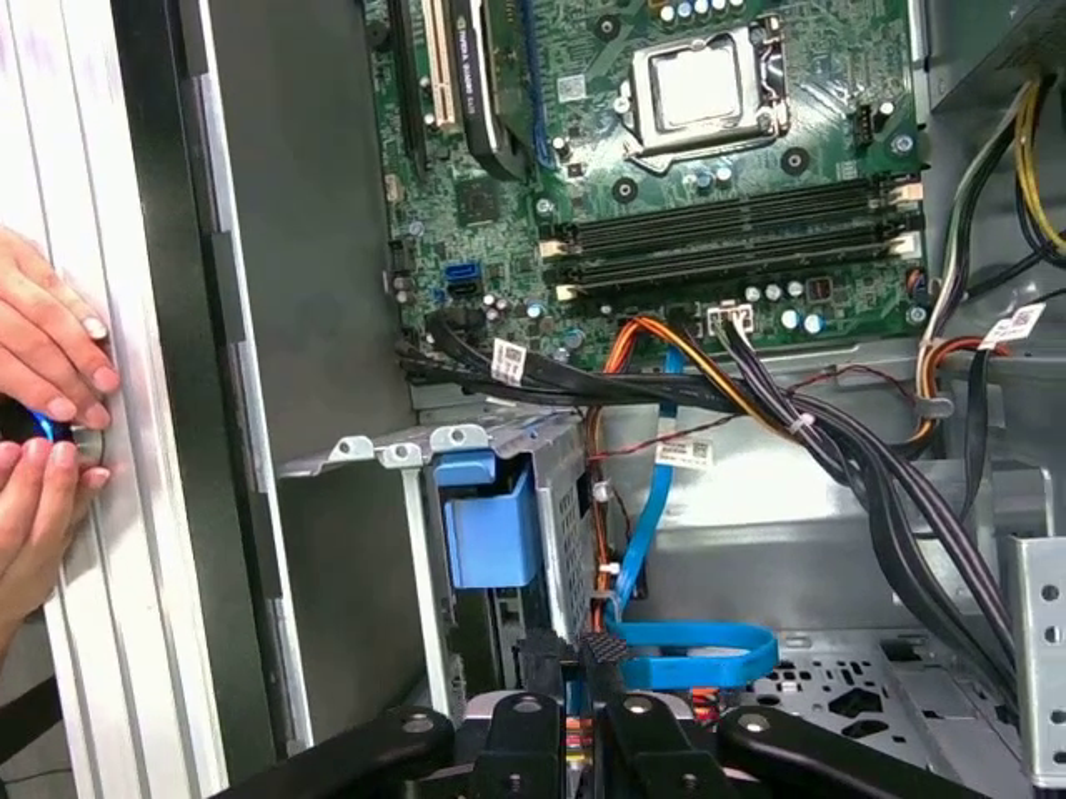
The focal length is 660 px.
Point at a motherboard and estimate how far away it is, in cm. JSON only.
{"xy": [690, 162], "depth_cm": 30.1}
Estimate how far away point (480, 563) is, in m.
0.191
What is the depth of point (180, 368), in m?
0.189
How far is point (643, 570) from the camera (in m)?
0.311
